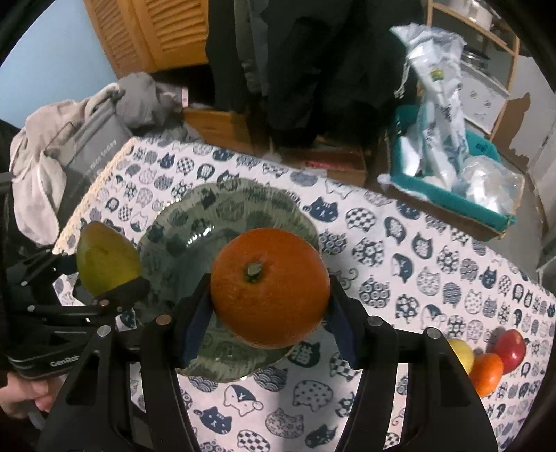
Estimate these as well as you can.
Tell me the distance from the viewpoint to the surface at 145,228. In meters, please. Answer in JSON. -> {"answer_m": 0.329}
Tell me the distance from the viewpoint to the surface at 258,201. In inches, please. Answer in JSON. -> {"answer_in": 12.1}
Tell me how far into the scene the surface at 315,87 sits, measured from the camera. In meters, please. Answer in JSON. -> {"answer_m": 0.386}
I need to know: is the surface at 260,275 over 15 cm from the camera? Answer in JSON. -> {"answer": false}
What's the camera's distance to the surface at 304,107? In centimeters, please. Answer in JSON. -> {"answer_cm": 41.8}
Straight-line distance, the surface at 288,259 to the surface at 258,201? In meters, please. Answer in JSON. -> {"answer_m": 0.219}
